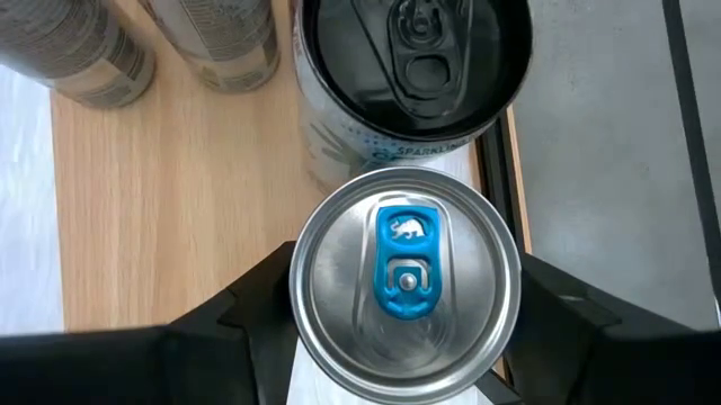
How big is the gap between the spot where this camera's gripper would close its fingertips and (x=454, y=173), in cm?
16.0

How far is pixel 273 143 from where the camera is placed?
227mm

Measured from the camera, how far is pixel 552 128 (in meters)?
1.21

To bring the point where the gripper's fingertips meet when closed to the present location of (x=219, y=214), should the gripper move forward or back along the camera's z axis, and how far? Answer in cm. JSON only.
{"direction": "forward", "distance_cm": 11.1}

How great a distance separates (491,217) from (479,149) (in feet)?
0.60

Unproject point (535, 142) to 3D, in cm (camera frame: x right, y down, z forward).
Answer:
(59.4, -19.8, 120.2)

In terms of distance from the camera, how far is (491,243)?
0.09 m

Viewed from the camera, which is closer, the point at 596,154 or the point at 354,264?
the point at 354,264

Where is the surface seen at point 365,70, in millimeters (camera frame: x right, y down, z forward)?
(2, -29, 81)

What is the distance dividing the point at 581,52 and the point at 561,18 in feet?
0.44

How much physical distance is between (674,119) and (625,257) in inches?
20.92

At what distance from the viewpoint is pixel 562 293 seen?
72 mm

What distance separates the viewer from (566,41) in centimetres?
122.9

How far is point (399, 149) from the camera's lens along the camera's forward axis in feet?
0.28

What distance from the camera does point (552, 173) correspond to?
1.21 meters

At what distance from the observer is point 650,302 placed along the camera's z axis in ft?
4.06

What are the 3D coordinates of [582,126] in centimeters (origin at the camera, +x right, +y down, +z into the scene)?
(77.1, -25.7, 123.1)

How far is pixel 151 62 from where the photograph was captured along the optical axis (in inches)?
8.40

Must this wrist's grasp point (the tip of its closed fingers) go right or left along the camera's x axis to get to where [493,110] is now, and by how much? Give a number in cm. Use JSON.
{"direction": "right", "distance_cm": 2.0}

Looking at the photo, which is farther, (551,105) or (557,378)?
(551,105)

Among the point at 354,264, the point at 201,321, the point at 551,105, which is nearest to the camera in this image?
the point at 201,321

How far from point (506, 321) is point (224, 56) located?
0.548ft

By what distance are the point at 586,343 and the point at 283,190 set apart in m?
0.19

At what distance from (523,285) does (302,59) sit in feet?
0.24

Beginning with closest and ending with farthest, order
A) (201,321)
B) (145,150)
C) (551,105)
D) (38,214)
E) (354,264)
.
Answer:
(201,321) → (354,264) → (145,150) → (38,214) → (551,105)

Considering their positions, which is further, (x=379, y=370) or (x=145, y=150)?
(x=145, y=150)

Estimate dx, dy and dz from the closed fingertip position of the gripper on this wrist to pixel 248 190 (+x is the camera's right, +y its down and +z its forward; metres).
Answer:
(-0.077, -0.025, 0.114)
